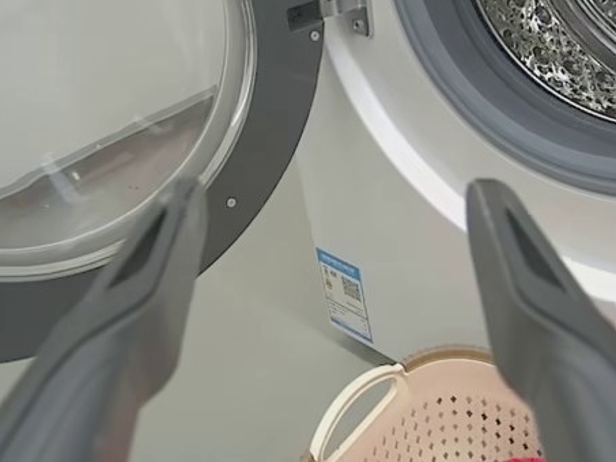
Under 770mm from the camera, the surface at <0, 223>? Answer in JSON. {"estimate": true}
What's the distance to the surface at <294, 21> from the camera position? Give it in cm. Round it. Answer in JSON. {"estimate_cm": 49}
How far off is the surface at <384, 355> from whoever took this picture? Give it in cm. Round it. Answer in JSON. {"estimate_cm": 78}
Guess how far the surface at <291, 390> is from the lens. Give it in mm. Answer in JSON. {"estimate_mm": 763}
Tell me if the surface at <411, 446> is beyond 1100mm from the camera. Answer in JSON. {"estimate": false}
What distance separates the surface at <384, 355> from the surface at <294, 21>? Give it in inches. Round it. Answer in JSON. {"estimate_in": 17}
